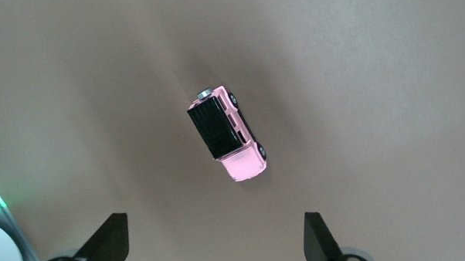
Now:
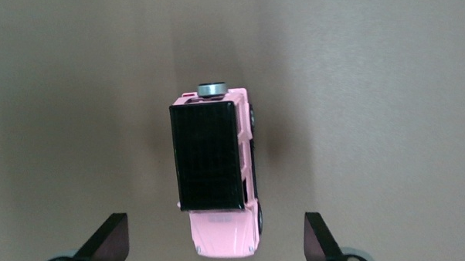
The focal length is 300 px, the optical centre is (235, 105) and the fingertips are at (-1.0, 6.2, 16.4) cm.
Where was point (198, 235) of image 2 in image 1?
[231, 170]
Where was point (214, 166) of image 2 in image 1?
[219, 130]
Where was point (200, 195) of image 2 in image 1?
[219, 148]
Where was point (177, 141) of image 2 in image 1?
[197, 126]
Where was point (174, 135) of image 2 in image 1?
[195, 124]
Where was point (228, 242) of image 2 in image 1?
[247, 169]
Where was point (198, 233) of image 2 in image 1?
[231, 170]
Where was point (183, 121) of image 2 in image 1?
[195, 115]
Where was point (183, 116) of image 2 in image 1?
[195, 113]
